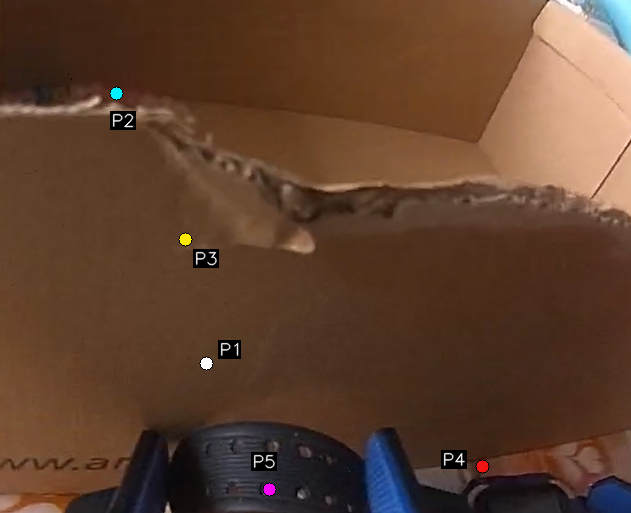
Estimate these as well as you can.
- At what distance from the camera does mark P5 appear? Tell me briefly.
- Maybe 99 mm.
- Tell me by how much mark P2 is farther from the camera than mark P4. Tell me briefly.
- That's about 95 mm.
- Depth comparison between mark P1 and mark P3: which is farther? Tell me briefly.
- Looks like mark P1.
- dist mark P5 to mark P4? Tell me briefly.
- I'd say 114 mm.
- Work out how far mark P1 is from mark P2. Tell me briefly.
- That's roughly 224 mm.
